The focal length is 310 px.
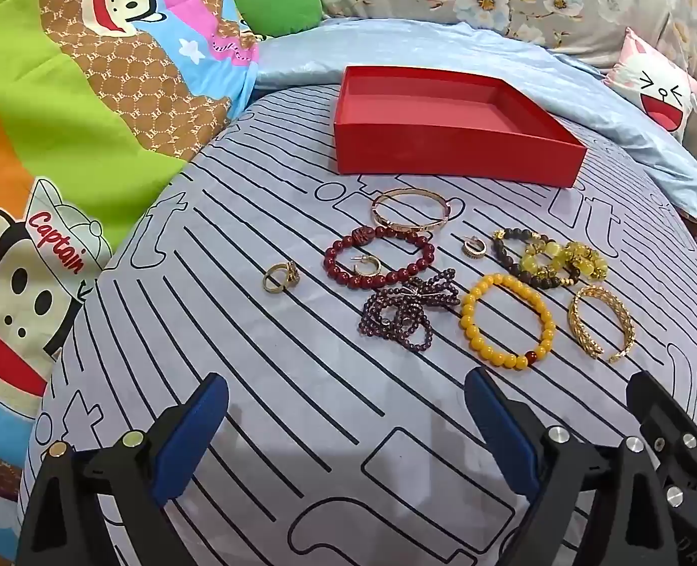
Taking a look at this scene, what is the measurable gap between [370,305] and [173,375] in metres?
0.124

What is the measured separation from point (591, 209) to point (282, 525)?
351 mm

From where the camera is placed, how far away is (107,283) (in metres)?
0.195

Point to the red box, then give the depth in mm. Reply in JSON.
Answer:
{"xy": [449, 152], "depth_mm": 239}

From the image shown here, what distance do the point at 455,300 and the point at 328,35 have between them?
871 mm

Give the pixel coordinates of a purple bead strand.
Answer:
[407,310]

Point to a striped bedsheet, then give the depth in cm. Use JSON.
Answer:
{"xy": [294, 385], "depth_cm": 15.0}

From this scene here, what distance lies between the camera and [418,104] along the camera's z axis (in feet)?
1.232

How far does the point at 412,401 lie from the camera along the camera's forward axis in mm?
144

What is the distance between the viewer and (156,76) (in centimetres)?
30.2

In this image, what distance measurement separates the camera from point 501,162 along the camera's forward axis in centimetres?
24.2

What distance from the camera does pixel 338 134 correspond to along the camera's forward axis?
22.7cm

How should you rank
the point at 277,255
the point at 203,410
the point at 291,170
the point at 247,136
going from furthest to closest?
the point at 247,136 > the point at 291,170 > the point at 277,255 > the point at 203,410

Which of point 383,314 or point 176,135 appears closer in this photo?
point 383,314

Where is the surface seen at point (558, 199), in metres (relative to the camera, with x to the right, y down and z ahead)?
(0.200, -0.079, 0.238)

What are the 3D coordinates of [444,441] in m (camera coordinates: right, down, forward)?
(0.046, 0.076, 0.129)

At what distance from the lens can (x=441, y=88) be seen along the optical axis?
0.387m

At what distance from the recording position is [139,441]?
0.062 meters

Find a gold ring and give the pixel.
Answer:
[281, 278]

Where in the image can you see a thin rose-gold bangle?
(412, 209)

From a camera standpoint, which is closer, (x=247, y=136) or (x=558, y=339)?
(x=558, y=339)

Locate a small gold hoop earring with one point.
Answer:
[366,266]

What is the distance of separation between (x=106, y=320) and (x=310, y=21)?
3.662 ft
